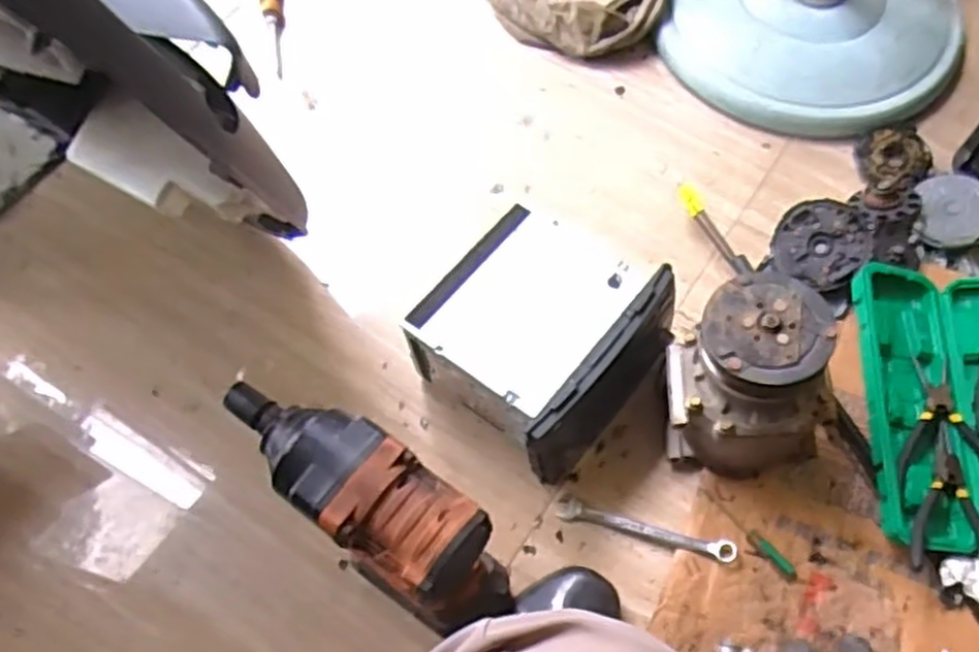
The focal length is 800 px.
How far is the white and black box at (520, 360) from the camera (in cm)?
75.6
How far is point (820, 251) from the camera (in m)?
0.843
